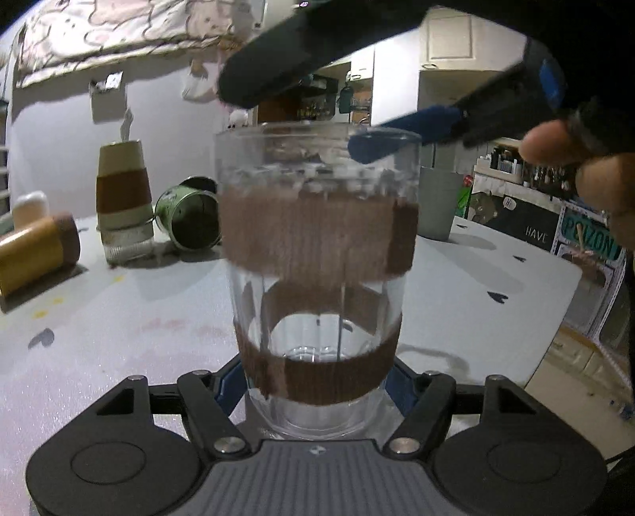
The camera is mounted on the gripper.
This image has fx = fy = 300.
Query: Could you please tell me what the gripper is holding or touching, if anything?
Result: It appears to be at a clear cup with brown bands, though a firm grip can't be confirmed from this view.
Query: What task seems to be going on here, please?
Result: Someone seems to be using a hand-held gripper to pick up or place a clear cup on the table.
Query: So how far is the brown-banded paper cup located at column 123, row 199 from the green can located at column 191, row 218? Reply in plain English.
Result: It comes to 0.088 m.
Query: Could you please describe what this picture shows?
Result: A gripper's jaws are close to a clear cup with brown bands on a white table, with several other cups and containers behind it and a kitchen-like room in the background.
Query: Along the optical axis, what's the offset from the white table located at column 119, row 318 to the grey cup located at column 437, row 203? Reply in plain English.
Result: Roughly 0.214 m.
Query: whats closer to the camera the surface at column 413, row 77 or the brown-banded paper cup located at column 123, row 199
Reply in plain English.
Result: the brown-banded paper cup located at column 123, row 199
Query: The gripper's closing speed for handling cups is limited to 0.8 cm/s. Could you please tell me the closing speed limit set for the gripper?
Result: The closing speed limit is 0.8 cm/s.
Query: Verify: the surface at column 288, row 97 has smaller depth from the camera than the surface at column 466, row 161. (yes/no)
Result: no
